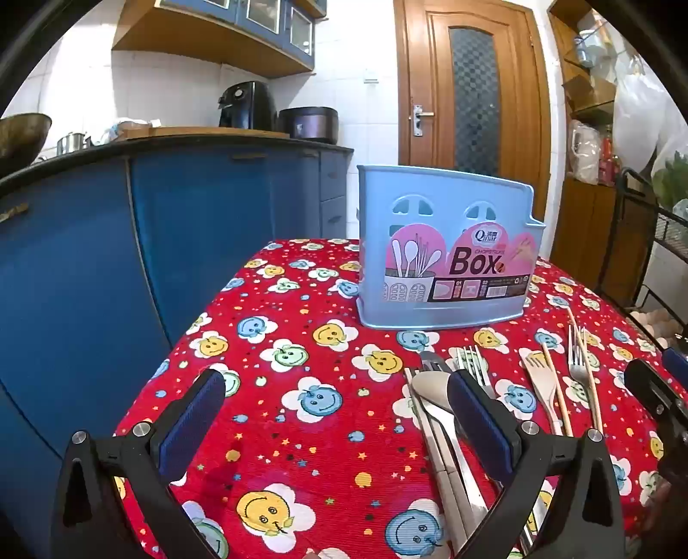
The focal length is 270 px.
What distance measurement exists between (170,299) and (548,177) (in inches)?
68.34

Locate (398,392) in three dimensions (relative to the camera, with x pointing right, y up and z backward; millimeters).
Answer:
(42, -68, -172)

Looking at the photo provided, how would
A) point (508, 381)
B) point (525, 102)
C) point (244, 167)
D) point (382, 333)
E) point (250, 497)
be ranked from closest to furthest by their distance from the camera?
point (250, 497)
point (508, 381)
point (382, 333)
point (244, 167)
point (525, 102)

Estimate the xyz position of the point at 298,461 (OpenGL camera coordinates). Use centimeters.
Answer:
(-2.2, -9.2, -12.6)

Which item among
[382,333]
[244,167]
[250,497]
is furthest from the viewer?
[244,167]

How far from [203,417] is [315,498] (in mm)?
74

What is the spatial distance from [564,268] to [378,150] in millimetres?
1154

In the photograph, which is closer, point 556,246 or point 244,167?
point 244,167

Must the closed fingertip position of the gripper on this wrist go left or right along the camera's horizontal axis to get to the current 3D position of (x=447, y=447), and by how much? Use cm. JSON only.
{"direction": "right", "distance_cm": 6.4}

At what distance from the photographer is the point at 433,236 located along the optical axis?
197 mm

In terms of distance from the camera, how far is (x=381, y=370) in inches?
7.52

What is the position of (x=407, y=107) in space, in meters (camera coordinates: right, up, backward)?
(0.368, 0.995, -1.121)

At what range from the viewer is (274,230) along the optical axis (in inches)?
33.56

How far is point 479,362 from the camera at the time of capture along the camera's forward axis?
190mm

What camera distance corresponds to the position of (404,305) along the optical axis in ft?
0.756

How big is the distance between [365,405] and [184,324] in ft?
1.760

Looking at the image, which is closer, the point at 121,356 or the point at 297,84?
the point at 121,356

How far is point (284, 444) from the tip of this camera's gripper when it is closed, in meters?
0.061

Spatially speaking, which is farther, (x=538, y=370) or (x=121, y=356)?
(x=121, y=356)

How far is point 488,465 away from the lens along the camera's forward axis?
2.42 inches

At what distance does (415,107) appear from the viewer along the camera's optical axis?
1.107 meters

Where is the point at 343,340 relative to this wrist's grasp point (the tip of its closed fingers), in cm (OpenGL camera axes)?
(0.5, -0.5, -9.7)

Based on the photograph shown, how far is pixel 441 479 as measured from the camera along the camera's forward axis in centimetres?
10.8

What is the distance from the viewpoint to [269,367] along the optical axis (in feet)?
0.640

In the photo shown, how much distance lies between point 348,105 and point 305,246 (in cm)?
125.7

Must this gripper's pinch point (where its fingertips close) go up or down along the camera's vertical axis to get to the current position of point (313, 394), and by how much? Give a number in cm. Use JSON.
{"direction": "down", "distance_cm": 3.4}

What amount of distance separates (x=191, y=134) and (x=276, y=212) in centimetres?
44.3
